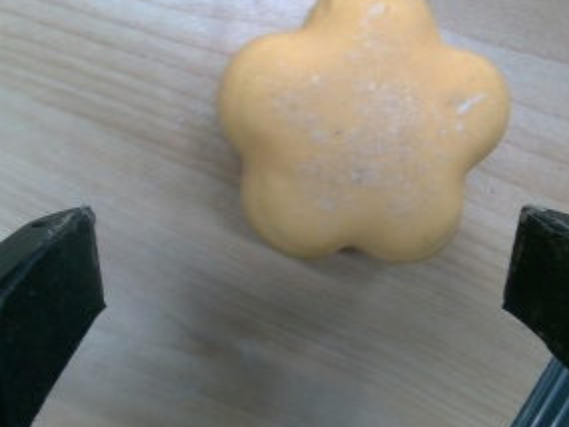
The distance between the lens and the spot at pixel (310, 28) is 91 mm.
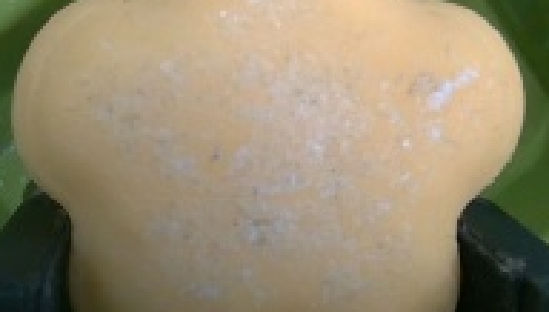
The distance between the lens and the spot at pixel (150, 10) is 67 mm.
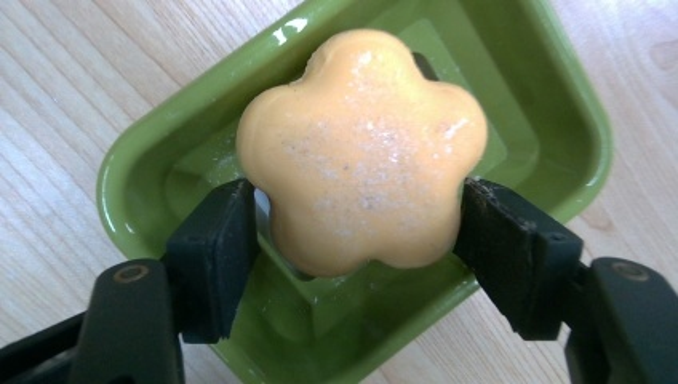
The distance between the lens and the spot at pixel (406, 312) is 95 mm.
